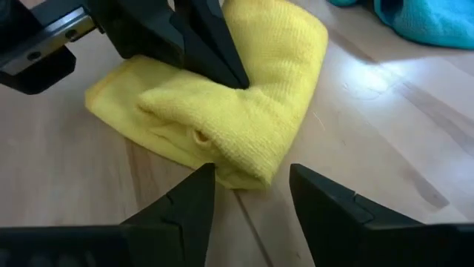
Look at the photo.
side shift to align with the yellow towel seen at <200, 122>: 2.5 centimeters to the left.
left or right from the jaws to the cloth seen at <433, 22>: Right.
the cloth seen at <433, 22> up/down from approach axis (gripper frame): 6.9 centimeters up.
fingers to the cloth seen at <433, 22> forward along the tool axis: 9.2 centimeters.
